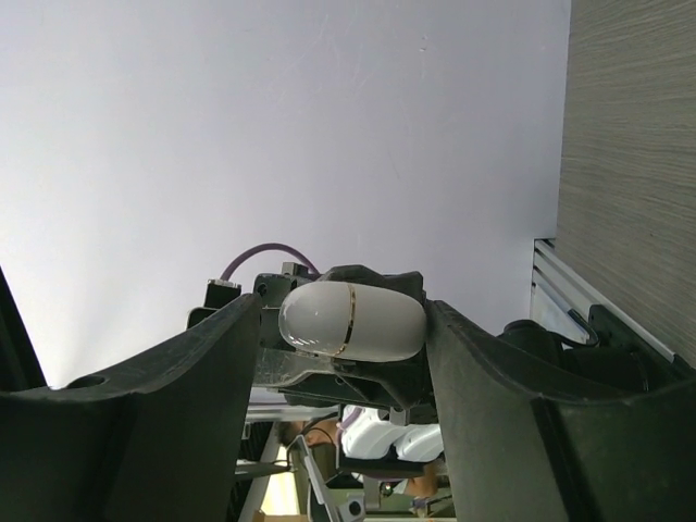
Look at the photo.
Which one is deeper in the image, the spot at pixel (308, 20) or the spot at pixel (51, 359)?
The spot at pixel (51, 359).
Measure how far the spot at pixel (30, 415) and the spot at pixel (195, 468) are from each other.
About 5.1 cm.
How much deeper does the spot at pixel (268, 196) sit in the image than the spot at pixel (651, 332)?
About 29.1 cm.
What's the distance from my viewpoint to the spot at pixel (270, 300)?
About 24.2 cm.
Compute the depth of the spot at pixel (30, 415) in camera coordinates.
About 4.5 cm.
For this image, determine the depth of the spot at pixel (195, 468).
About 8.8 cm.
